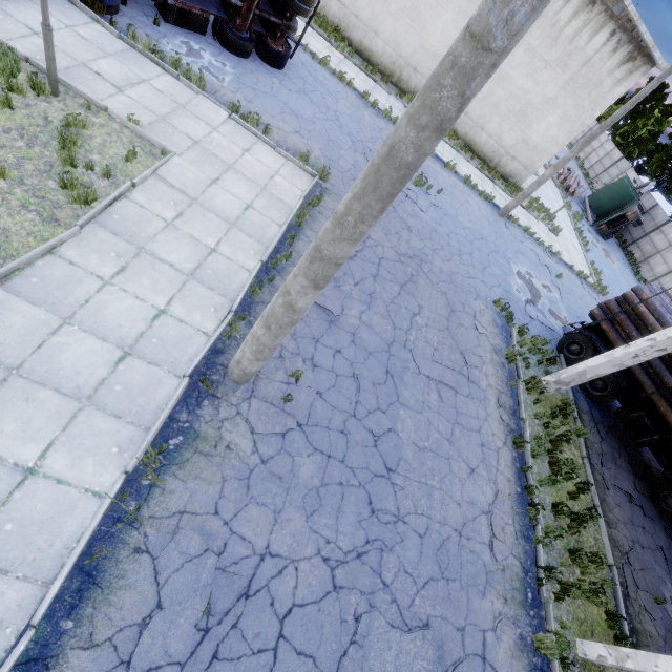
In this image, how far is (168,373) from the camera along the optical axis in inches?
228

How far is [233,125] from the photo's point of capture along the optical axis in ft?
33.1

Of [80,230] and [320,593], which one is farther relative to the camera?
[80,230]

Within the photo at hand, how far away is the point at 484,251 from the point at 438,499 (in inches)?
456

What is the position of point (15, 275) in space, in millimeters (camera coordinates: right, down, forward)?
(-5072, -955, 5312)

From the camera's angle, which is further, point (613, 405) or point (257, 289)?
point (613, 405)

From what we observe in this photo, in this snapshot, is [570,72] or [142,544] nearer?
[142,544]

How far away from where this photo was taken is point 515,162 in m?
21.3

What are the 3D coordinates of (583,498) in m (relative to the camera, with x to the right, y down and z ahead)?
(7.43, 4.88, 10.10)

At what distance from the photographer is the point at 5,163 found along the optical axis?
6.08 metres

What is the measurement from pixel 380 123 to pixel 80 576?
18543 millimetres

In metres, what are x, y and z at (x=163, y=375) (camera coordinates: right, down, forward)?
(-2.94, 0.67, 5.73)

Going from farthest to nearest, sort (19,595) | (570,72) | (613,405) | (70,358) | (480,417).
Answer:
(570,72) → (613,405) → (480,417) → (70,358) → (19,595)

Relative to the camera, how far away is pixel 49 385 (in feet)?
16.0

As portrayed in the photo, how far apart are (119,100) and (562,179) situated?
34.4 metres

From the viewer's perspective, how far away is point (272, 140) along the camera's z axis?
1077 centimetres

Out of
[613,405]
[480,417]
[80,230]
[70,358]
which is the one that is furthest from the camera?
[613,405]

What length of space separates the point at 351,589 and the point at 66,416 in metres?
5.21

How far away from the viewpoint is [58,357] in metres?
5.09

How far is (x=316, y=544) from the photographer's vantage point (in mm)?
5684

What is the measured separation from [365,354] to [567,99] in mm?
20666

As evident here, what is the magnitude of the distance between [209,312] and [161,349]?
1.21 meters

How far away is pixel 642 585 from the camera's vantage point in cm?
953
